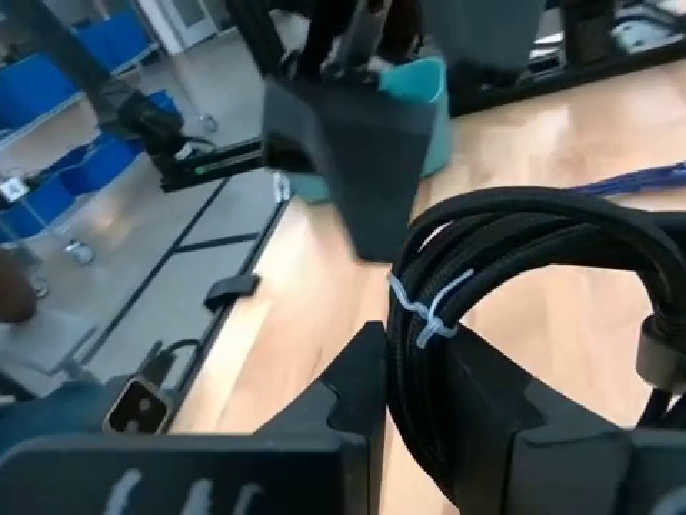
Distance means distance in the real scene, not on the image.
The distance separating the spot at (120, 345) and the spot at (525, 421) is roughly 212.4 cm.
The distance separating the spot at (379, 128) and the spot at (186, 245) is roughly 242.8 cm.
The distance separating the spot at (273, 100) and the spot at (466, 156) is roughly 35.5 cm.
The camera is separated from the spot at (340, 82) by 13.8 cm.
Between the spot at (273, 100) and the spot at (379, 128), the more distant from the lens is the spot at (273, 100).
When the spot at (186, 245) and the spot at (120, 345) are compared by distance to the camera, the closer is the spot at (120, 345).
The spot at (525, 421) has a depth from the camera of 6.0 cm.
